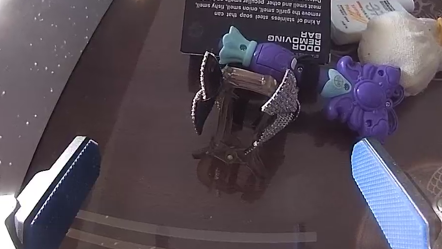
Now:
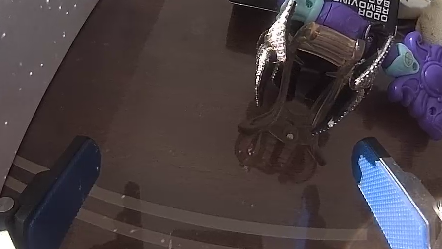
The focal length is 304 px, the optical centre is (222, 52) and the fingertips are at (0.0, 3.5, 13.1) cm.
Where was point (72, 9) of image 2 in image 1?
[56, 68]
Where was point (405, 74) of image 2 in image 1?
[337, 95]
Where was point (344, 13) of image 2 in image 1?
[274, 51]
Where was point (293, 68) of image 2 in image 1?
[232, 102]
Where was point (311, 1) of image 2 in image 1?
[245, 45]
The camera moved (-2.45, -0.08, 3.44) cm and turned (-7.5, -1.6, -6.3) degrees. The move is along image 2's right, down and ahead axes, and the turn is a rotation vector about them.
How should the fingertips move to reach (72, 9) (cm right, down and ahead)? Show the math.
In image 1: (56, 68)
Lens distortion: too large to triangulate
Depth ≈ 17.3 cm
Right of the camera ≈ -9.4 cm
Down from the camera ≈ -2.7 cm
From the fingertips = (right, down, depth) − fingertips = (-9.4, -2.7, 17.3) − (0.0, 3.5, 13.1) = (-9.4, -6.2, 4.2) cm
Is that point where the fingertips would close? no
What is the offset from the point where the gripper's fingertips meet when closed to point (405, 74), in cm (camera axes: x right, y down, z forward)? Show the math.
In image 1: (337, 95)
Lens distortion: too large to triangulate
Depth ≈ 14.2 cm
Right of the camera ≈ 9.8 cm
Down from the camera ≈ 1.2 cm
From the fingertips = (right, down, depth) − fingertips = (9.8, 1.2, 14.2) − (0.0, 3.5, 13.1) = (9.8, -2.3, 1.1) cm
Is that point where the fingertips would close? no
